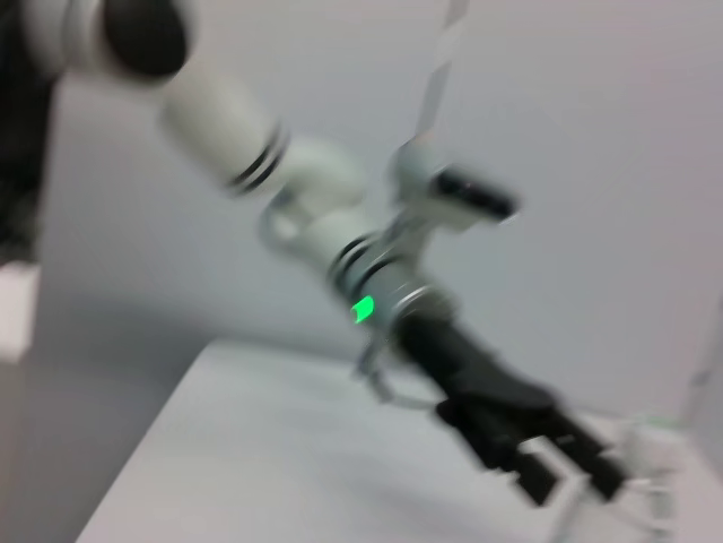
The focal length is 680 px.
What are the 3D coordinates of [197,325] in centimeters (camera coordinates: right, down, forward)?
(-20.9, 6.3, 83.0)

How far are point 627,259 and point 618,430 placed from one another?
0.195m

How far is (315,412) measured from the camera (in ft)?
2.193

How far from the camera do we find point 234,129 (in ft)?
1.537

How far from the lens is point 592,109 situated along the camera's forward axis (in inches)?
29.44

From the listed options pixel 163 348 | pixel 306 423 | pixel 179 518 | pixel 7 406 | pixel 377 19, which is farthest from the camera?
pixel 7 406

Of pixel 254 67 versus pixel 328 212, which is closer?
pixel 328 212

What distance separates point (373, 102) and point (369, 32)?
0.073m

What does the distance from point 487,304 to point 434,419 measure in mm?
175

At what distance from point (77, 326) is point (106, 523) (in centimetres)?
42.6

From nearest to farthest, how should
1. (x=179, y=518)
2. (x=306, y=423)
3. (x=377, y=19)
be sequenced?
(x=179, y=518) < (x=306, y=423) < (x=377, y=19)

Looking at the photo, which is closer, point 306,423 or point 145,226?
point 306,423

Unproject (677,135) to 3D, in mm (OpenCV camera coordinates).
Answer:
(334, -149, 750)

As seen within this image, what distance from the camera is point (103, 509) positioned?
1.556 ft

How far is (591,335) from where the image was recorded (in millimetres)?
821

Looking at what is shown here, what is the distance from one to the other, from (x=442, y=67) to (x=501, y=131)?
0.096 m

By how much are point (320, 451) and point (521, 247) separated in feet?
1.139

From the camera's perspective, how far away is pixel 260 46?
74.9 cm

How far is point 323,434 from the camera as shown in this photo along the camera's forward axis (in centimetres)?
63.0

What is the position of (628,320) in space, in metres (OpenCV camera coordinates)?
(0.306, 0.056, 0.813)

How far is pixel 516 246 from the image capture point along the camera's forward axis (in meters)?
0.796

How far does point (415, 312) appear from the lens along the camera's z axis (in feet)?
1.530

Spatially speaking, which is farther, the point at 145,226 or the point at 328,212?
the point at 145,226
